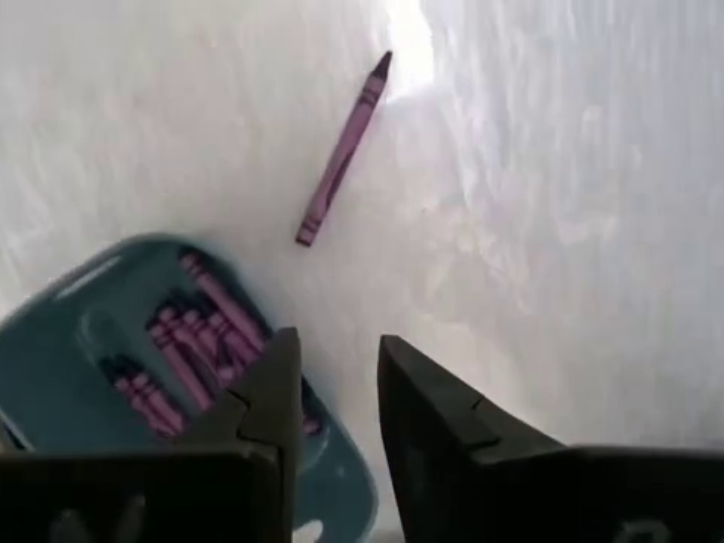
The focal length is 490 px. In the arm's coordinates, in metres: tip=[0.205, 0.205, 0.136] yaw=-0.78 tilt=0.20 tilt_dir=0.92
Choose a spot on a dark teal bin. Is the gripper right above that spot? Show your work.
Dark teal bin: at (86, 362)
Going straight down, the gripper lands at: (325, 270)
Offset right in the image ≈ -0.115 m
Offset up in the image ≈ -0.043 m
Image right, in the arm's axes = (cos(yaw), sin(yaw)) = (cos(-0.78), sin(-0.78)) = (0.711, -0.703)
Image up, in the arm's axes = (-sin(yaw), cos(yaw)) = (0.703, 0.711)
Move = offset right × image right + offset up × image up = -0.115 × (0.711, -0.703) + (-0.043) × (0.703, 0.711) = (-0.112, 0.050) m
Goal = tip + move = (0.205, 0.205) + (-0.112, 0.050) = (0.093, 0.255) m
Distance to move = √((-0.112)² + 0.050²) = 0.123 m
Lined up (within 0.02 m)? 0.123 ≥ 0.02, so no
